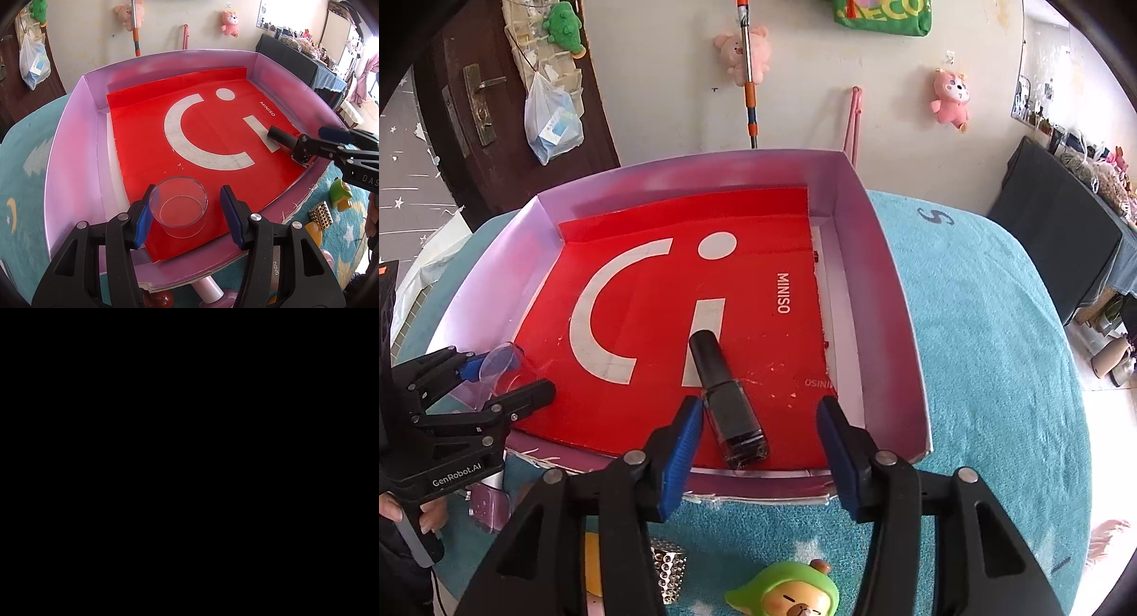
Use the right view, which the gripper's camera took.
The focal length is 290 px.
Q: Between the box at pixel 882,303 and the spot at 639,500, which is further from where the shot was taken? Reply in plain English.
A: I'd go with the box at pixel 882,303.
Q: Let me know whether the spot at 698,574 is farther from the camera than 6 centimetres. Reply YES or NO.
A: YES.
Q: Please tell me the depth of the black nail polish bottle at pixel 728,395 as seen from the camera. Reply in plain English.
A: It's about 13.1 centimetres away.
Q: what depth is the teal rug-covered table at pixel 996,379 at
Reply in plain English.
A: That's 14.5 centimetres.
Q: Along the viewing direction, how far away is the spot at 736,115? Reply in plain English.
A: It's roughly 90.4 centimetres from the lens.
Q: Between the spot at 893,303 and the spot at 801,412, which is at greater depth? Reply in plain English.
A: The more distant is the spot at 801,412.
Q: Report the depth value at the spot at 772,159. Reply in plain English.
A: Looks like 19.8 centimetres.
